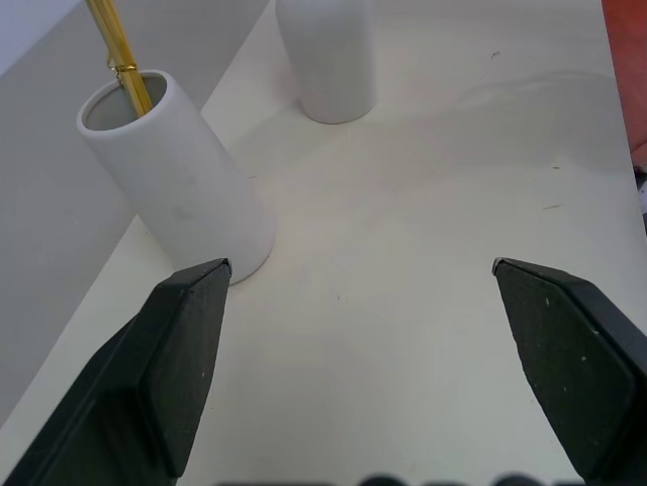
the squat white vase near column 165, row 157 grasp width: 0.07 meters
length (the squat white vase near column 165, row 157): 0.15 meters
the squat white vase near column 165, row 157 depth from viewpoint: 0.22 meters
